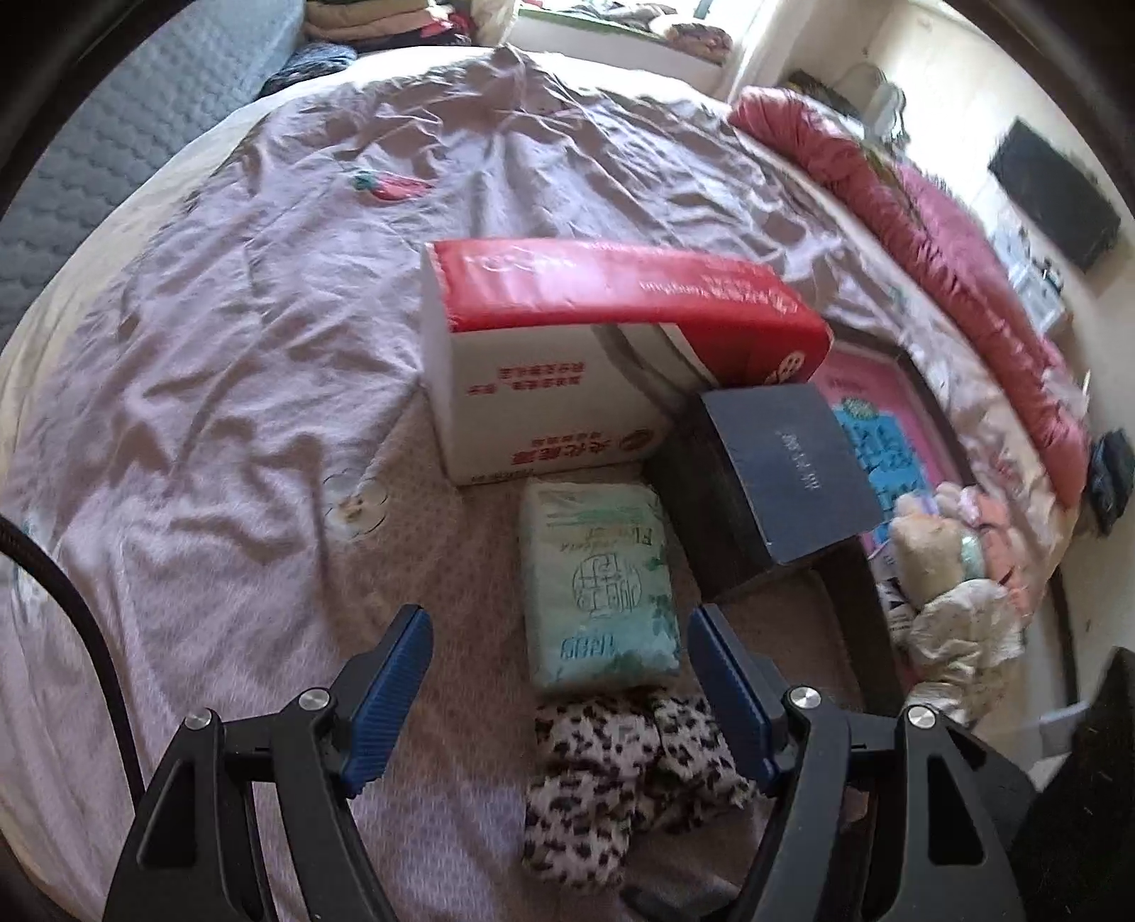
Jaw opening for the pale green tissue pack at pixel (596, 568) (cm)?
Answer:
5.2 cm.
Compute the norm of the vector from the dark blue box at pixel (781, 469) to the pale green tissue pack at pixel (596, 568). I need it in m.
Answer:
0.079 m.
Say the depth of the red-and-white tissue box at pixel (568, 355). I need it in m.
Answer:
0.133 m.
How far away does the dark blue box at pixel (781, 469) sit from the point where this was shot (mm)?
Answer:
151 mm.
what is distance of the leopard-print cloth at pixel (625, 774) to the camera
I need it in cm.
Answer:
11.1 cm.
